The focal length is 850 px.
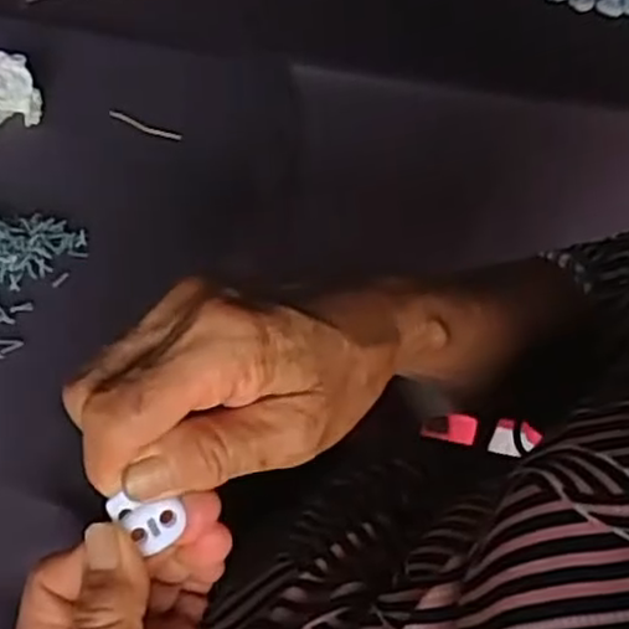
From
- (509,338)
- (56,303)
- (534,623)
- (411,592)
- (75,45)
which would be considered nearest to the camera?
(534,623)

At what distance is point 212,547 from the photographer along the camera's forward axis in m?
0.269

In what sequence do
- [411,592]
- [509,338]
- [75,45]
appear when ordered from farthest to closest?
[75,45], [509,338], [411,592]

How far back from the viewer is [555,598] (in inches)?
9.11

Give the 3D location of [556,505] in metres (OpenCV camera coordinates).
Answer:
(0.069, 0.055, 0.249)

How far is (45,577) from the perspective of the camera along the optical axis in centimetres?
26.3

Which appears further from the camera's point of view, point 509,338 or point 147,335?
point 509,338

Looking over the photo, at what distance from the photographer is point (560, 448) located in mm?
266

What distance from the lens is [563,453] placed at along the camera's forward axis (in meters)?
0.263

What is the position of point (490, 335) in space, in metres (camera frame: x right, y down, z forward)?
(0.068, 0.008, 0.336)

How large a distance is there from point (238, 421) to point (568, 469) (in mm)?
98

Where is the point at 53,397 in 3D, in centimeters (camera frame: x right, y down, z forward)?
(-12.9, 4.1, 41.1)

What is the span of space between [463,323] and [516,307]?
0.132 ft

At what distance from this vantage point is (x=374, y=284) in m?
0.300

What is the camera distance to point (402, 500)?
0.377 metres

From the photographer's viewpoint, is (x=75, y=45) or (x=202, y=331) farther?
(x=75, y=45)

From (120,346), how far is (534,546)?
0.133m

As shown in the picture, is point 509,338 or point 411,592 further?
point 509,338

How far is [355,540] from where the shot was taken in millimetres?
348

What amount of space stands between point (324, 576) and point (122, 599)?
0.115 metres

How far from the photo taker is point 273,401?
10.08 inches

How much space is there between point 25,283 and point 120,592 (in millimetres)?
261

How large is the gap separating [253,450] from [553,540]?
0.289 ft
